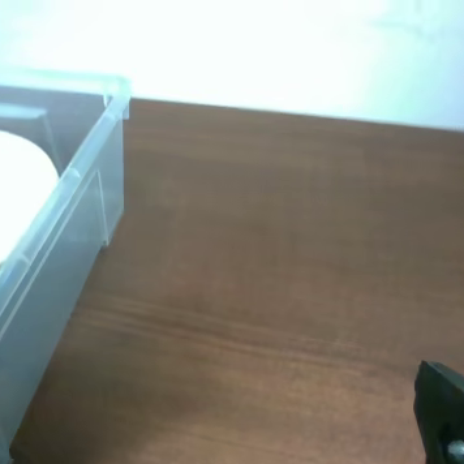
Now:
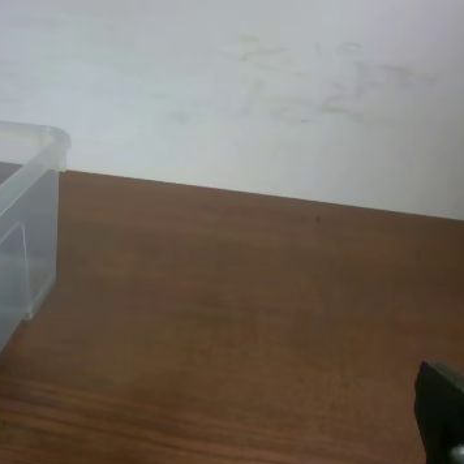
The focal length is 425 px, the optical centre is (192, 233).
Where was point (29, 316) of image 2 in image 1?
[106, 243]
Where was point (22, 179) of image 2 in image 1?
[97, 136]
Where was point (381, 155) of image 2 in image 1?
[438, 74]
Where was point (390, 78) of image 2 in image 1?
out of view
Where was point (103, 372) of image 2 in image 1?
[170, 289]
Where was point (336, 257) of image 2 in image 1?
[380, 183]
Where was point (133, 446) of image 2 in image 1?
[196, 347]
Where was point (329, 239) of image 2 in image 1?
[375, 164]
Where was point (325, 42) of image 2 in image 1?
out of view
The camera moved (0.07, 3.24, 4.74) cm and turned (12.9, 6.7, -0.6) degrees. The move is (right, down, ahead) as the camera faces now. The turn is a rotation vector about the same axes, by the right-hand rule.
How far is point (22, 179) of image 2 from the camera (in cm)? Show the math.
Match in image 1: (97, 136)
Lens distortion: small
Without the rotation = (97, 136) rotated by (-12.9, -6.7, 0.6) degrees = (47, 231)
Shift in y = 231 - 179 = 52 px
Pixels from centre = 231 - 233 = -2 px
Depth = (focal length × move down - pixels from centre × move ahead) / shift = (425 × 3.24 - (-2) × 4.74) / 52 = (1377 - (-9.48)) / 52 = 1386.48 / 52 = 26.7 cm
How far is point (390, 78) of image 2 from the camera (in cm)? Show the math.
Match in image 1: out of view, so can't triangulate
Estimated depth ≈ 53.7 cm
